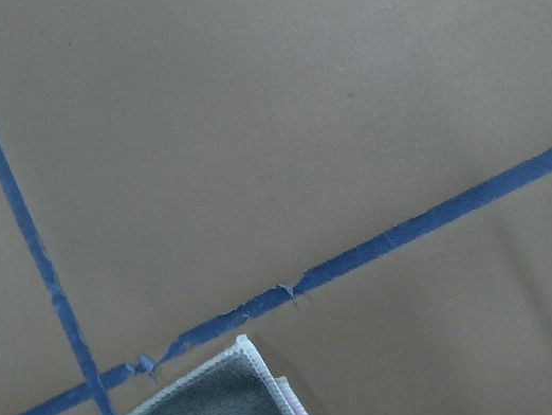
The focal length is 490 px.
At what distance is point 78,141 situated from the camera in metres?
0.296

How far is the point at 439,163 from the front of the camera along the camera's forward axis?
0.785 feet

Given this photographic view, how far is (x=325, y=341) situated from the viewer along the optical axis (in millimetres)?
251

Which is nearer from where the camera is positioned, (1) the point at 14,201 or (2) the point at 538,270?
(2) the point at 538,270

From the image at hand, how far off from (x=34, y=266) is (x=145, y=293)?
0.249ft

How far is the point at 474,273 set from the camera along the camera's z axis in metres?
0.233

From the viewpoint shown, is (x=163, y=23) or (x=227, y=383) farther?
(x=163, y=23)

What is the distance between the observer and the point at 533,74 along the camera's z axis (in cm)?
22.9

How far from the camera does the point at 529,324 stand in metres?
0.225

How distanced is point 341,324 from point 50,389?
0.589ft

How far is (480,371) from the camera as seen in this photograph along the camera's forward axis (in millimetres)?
230

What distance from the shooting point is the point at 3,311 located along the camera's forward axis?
306mm

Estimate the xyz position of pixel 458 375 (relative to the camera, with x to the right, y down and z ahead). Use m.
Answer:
(0.089, 0.082, 0.233)

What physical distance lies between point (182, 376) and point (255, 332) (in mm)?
50

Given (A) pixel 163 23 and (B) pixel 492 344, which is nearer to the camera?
(B) pixel 492 344

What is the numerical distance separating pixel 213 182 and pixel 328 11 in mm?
110

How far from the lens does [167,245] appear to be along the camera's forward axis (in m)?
0.277

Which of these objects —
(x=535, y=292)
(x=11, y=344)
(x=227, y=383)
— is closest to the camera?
(x=535, y=292)

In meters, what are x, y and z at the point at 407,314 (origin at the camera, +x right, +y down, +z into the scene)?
(0.066, 0.054, 0.241)

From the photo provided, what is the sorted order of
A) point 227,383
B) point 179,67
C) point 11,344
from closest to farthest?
point 227,383
point 179,67
point 11,344

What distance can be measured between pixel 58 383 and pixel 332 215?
191 mm

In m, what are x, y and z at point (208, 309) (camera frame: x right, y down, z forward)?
(-0.037, 0.056, 0.269)

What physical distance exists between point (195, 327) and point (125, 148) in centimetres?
11.0
